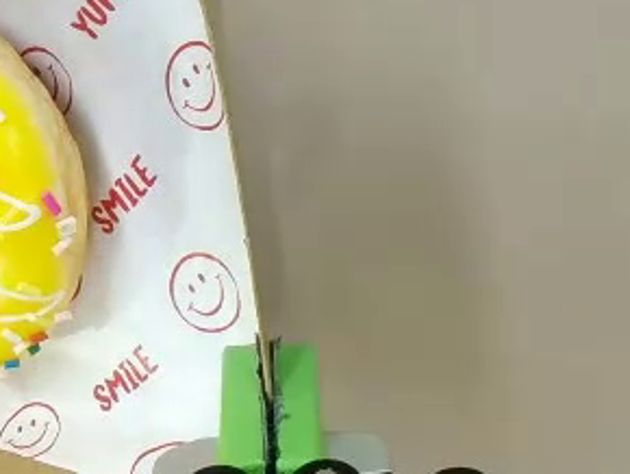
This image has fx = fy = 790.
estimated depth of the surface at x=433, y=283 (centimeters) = 39.0
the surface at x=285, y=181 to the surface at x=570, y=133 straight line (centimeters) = 14.5
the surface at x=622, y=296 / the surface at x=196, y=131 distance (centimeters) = 26.9
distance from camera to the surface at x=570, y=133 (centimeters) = 36.3
